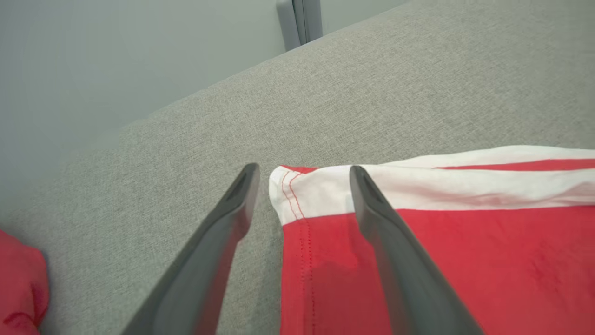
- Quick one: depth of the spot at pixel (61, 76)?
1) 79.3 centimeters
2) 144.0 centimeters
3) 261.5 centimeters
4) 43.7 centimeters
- 4) 43.7 centimeters
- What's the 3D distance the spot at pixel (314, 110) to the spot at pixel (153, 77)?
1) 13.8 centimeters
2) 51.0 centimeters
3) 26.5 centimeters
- 2) 51.0 centimeters
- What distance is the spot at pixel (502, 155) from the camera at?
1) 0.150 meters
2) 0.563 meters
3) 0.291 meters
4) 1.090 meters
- 1) 0.150 meters
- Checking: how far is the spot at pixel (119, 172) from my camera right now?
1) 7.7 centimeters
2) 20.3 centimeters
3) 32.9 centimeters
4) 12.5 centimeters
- 2) 20.3 centimeters
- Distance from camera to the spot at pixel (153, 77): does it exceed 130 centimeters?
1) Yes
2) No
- 2) No
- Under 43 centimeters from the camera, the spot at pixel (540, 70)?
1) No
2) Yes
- 2) Yes
